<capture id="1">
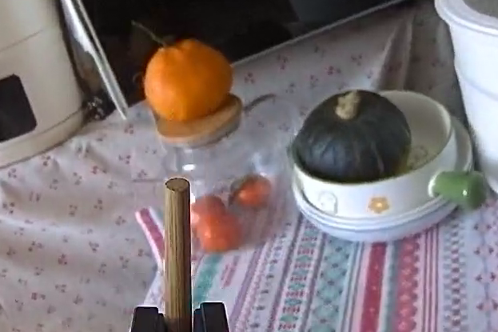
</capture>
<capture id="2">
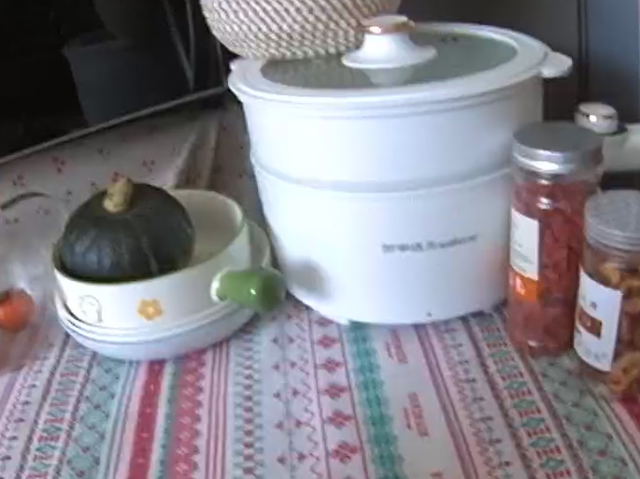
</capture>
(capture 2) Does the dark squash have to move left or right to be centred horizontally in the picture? Right.
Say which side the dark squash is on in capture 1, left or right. Right.
